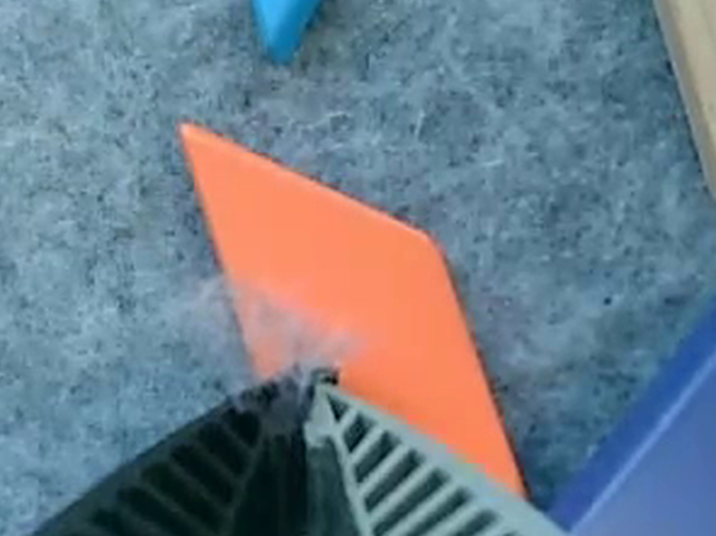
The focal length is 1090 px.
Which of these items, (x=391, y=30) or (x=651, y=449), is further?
(x=391, y=30)

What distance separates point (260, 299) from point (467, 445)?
0.03m

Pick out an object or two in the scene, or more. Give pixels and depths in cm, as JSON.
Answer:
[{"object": "flat orange parallelogram", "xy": [350, 282], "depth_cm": 12.8}]

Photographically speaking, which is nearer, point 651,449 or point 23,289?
point 651,449

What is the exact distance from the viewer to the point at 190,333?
0.460ft

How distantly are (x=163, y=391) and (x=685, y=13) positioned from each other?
0.08 m

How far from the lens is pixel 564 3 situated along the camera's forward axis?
0.444ft

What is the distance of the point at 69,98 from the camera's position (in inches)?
5.68

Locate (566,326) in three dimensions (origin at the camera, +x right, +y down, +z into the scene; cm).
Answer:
(2.5, 0.7, 13.3)

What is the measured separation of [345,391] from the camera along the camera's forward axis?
11.9 cm

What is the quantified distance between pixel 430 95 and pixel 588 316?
3.4 centimetres

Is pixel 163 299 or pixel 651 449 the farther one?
pixel 163 299

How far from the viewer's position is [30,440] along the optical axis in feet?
0.47

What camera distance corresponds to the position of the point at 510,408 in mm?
133

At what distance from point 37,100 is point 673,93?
0.268 feet

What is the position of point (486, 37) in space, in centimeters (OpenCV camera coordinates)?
(1.6, -2.9, 13.6)

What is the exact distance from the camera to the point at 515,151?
0.14m

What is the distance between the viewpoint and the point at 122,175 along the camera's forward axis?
0.468 feet
